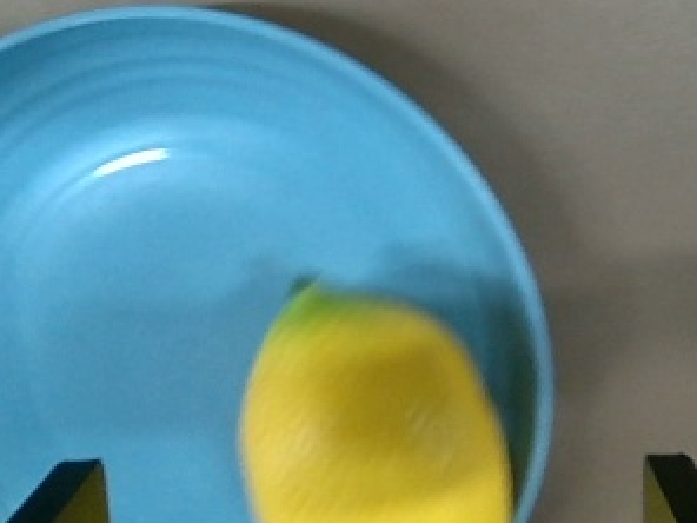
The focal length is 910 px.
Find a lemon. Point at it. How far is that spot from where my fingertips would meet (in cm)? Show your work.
Where the fingertips would meet: at (379, 469), depth ≈ 16.4 cm
Lemon: at (377, 460), depth ≈ 21.3 cm
Ahead = object depth − fingertip depth = 21.3 − 16.4 = 4.9 cm
Right of the fingertips ≈ -0.4 cm
Down from the fingertips ≈ 1.6 cm
Distance = √(ahead² + right² + down²) = √(4.9² + (-0.4)² + 1.6²) = 5.2 cm
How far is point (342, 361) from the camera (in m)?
0.221
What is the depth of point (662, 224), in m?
0.247
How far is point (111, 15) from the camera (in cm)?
21.9
